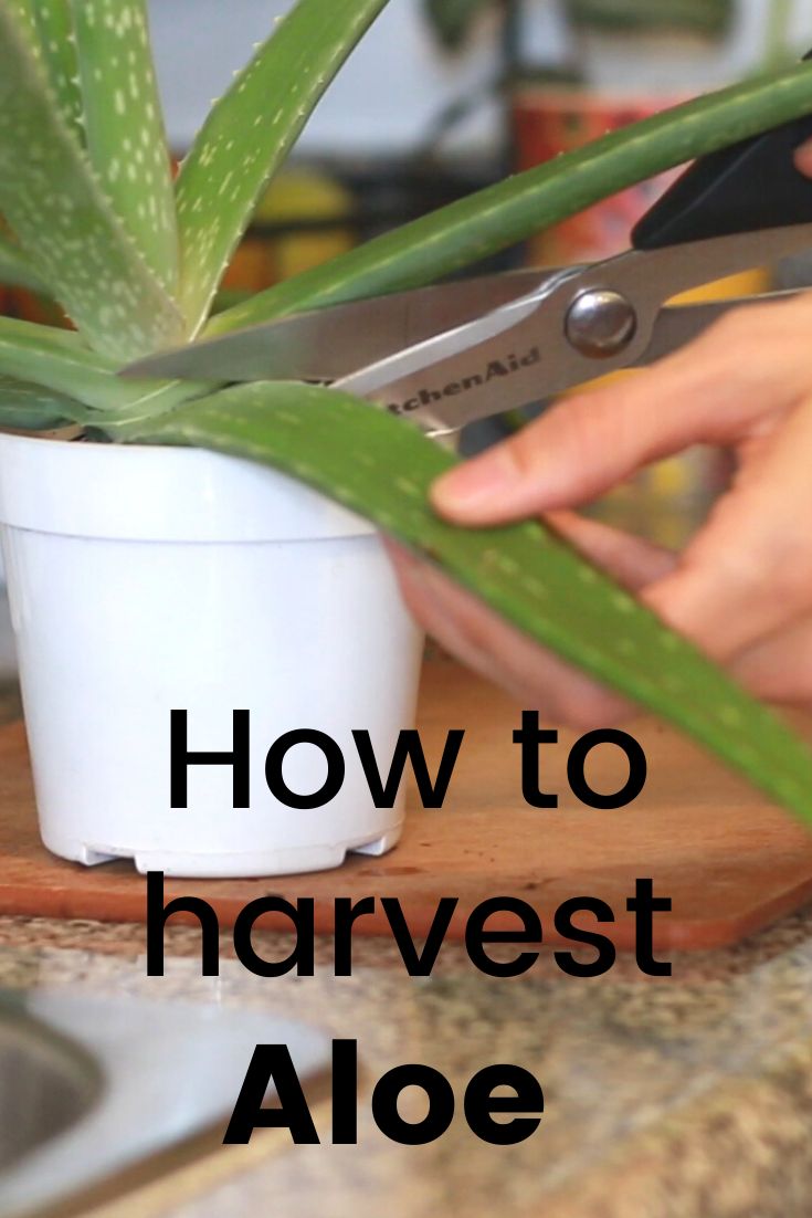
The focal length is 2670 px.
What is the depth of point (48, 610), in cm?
52.8
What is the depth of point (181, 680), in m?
0.520
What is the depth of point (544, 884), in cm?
52.9
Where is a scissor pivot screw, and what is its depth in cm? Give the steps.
Pixel: (600, 324)
Edge pixels: (571, 344), (631, 305)
Apparent size = √((631 − 571)² + (344 − 305)²) = 72 px
Actual size ≈ 1.4 cm
Distance = focal length × actual size ÷ apparent size = 2670 × 1.4 ÷ 72 = 51.9 cm
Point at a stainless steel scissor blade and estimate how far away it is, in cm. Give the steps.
Pixel: (339, 335)
Edge pixels: (128, 375), (562, 273)
Apparent size = √((562 − 128)² + (375 − 273)²) = 446 px
Actual size ≈ 8.6 cm
Distance = focal length × actual size ÷ apparent size = 2670 × 8.6 ÷ 446 = 51.5 cm
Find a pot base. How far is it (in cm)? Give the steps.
Pixel: (228, 861)
Edge pixels: (58, 857), (396, 844)
Apparent size = √((396 − 58)² + (857 − 844)²) = 338 px
Actual size ≈ 6.8 cm
Distance = focal length × actual size ÷ apparent size = 2670 × 6.8 ÷ 338 = 53.7 cm
